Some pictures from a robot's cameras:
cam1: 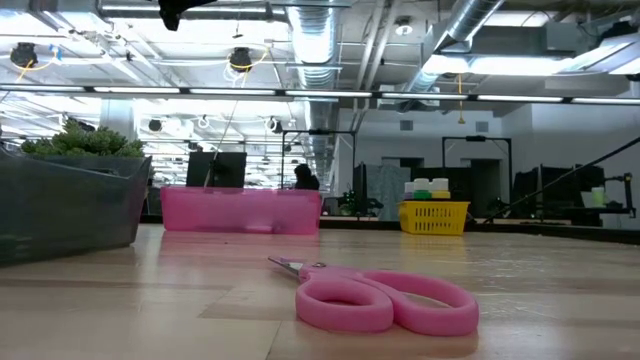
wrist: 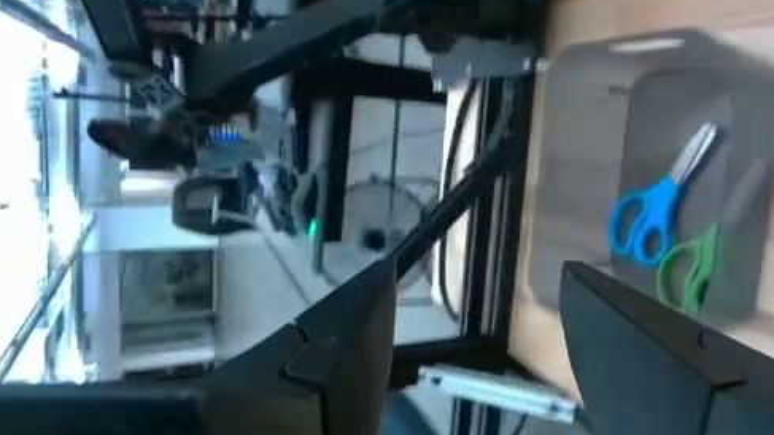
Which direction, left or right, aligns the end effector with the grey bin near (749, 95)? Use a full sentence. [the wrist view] Aligning the TCP with the grey bin near (749, 95) requires a shift to the right.
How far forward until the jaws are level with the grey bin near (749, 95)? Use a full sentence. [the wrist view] Along where the gripper points, the separation between its tips and the grey bin near (749, 95) is 24.3 cm.
